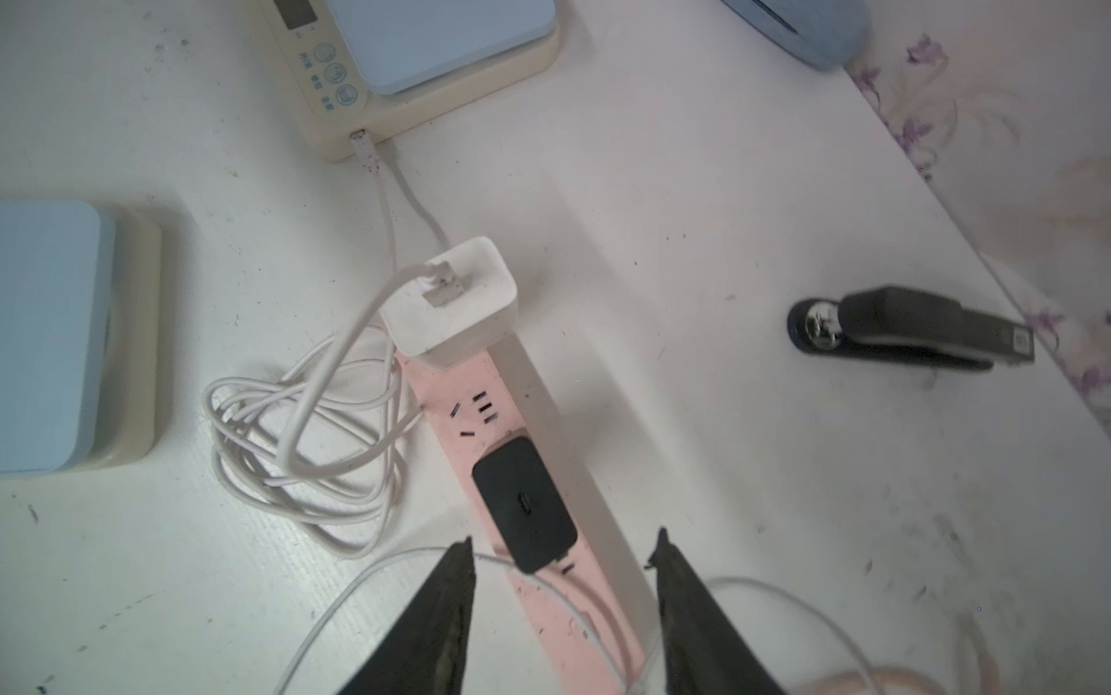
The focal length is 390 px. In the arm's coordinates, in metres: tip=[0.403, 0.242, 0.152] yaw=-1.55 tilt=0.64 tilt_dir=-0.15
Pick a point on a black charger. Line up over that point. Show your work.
Black charger: at (522, 499)
Going straight down, the gripper lands at: (541, 506)
Error right in the picture ≈ -0.008 m
Error up in the picture ≈ 0.002 m
Picture right, in the arm's axes = (cos(yaw), sin(yaw)) = (cos(-1.55), sin(-1.55)) = (0.021, -1.000)
Picture up, in the arm's axes = (-sin(yaw), cos(yaw)) = (1.000, 0.021)
Move = error right × picture right + error up × picture up = -0.008 × (0.021, -1.000) + 0.002 × (1.000, 0.021) = (0.002, 0.008) m
New position = tip + move = (0.403, 0.242) + (0.002, 0.008) = (0.405, 0.250) m
Length of the move = √(0.002² + 0.008²) = 0.008 m
Lined up before the move (within 0.02 m)? 0.008 < 0.02, so yes
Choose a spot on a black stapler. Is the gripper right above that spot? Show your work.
Black stapler: at (912, 331)
Going straight down, the gripper lands at: (541, 506)
Error right in the picture ≈ 0.204 m
Error up in the picture ≈ 0.079 m
Picture right, in the arm's axes = (cos(yaw), sin(yaw)) = (cos(-1.55), sin(-1.55)) = (0.021, -1.000)
Picture up, in the arm's axes = (-sin(yaw), cos(yaw)) = (1.000, 0.021)
Move = error right × picture right + error up × picture up = 0.204 × (0.021, -1.000) + 0.079 × (1.000, 0.021) = (0.083, -0.202) m
New position = tip + move = (0.403, 0.242) + (0.083, -0.202) = (0.486, 0.040) m
Length of the move = √(0.083² + (-0.202)²) = 0.218 m
Lined up (within 0.02 m)? 0.218 ≥ 0.02, so no
